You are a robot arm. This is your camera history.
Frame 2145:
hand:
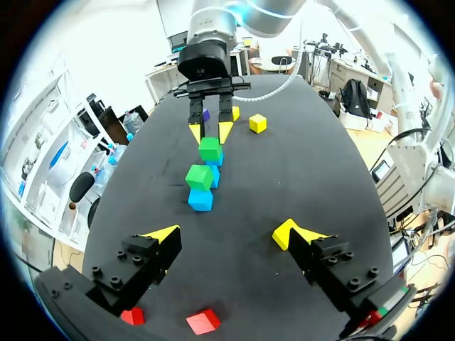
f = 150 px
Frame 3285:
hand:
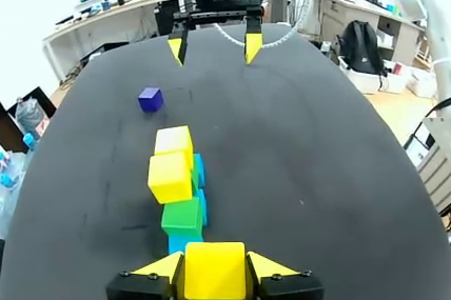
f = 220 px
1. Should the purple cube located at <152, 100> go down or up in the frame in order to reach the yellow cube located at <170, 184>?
down
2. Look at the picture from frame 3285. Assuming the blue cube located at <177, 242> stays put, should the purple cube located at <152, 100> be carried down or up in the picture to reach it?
down
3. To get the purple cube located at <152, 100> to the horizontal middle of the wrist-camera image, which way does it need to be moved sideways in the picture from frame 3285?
right
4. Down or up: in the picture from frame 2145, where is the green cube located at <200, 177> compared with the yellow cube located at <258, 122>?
down
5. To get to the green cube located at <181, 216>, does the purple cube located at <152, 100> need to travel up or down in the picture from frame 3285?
down
